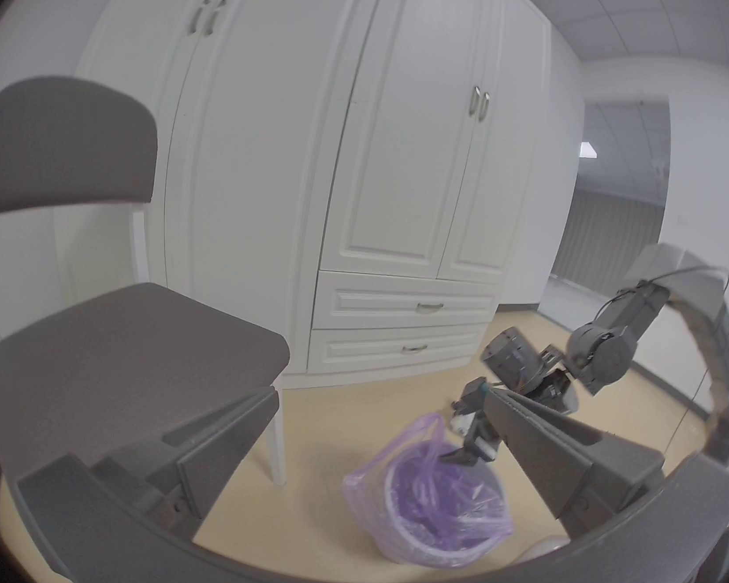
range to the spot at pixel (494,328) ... 153cm.
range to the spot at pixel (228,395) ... 21cm.
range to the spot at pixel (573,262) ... 425cm.
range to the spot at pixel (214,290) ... 54cm.
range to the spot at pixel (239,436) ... 7cm.
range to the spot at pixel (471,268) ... 80cm.
